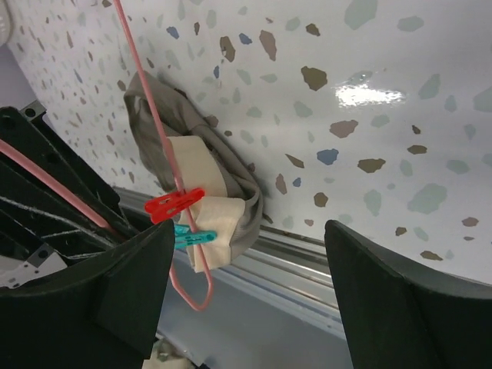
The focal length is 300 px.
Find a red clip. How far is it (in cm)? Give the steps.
Location: (163, 207)
Opposite edges: (148, 213), (204, 192)
Span in the image = √((204 − 148)² + (213 − 192)²) = 60 px
Physical span ≈ 4.8 cm
Distance = focal length × physical span / span in the image = 300 × 4.8 / 60 = 24.0 cm
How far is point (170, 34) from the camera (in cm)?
26.6
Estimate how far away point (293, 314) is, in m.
0.365
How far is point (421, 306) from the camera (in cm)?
6.4
